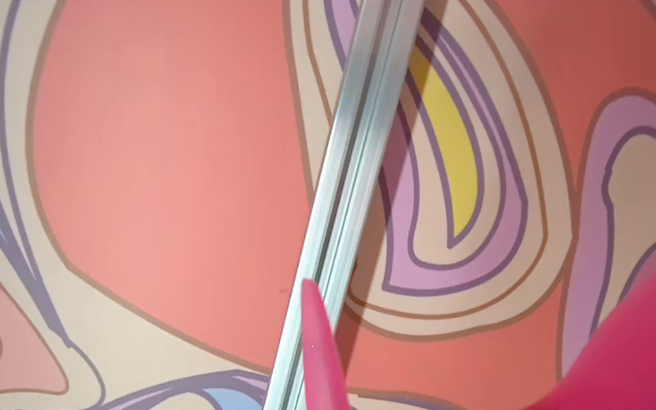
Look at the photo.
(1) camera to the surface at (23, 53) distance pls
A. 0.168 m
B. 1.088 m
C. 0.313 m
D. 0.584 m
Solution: C
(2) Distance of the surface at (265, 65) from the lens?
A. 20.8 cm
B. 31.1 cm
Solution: B
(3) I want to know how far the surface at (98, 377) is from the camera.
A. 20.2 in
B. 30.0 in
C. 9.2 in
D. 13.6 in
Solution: D
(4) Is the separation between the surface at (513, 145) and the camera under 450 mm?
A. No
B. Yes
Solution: B
